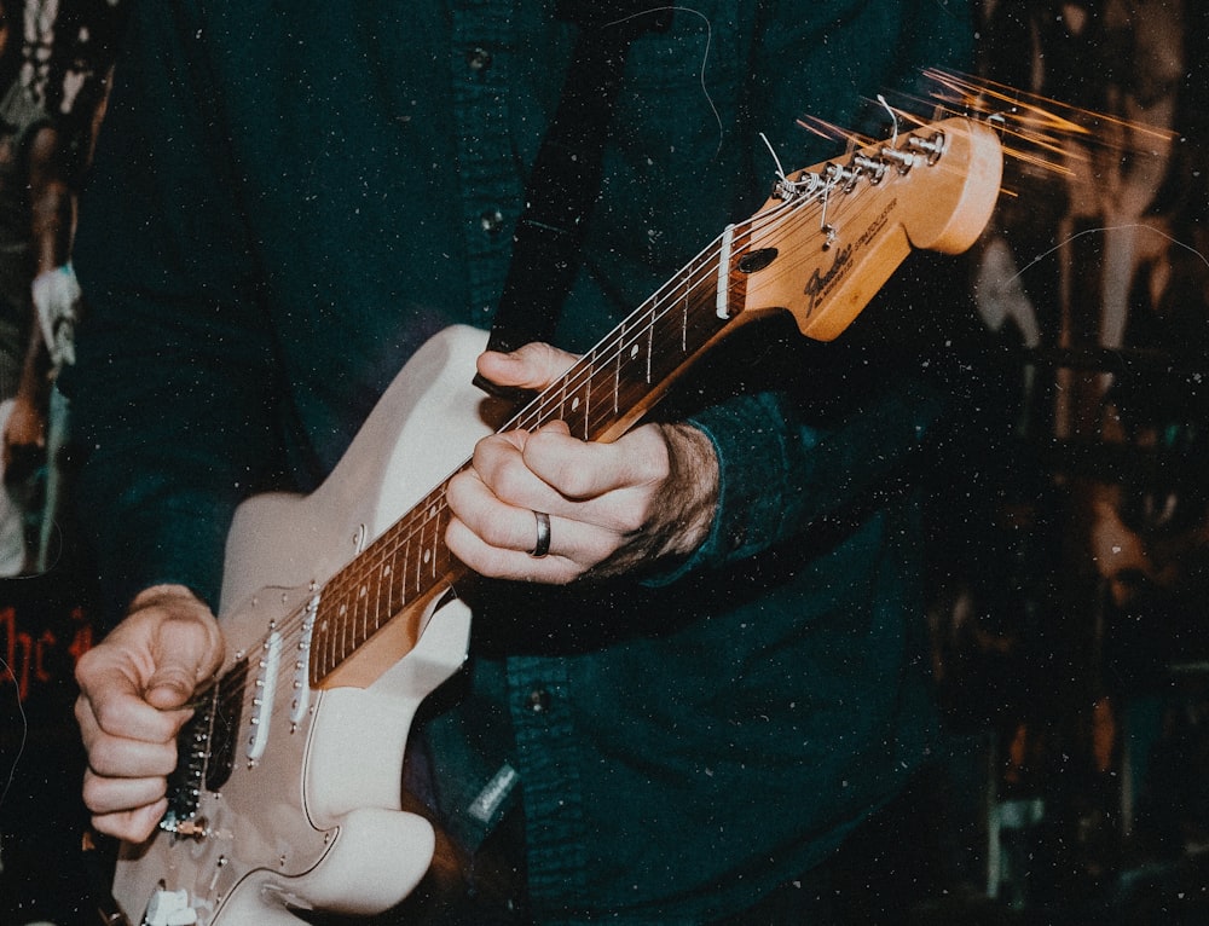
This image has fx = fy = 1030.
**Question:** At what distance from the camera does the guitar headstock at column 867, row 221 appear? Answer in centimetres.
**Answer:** I'd say 49.6 cm.

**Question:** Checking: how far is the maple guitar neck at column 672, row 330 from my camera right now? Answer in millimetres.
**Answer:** Looks like 591 mm.

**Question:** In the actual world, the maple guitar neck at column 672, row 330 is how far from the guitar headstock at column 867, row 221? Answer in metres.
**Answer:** Looks like 0.135 m.

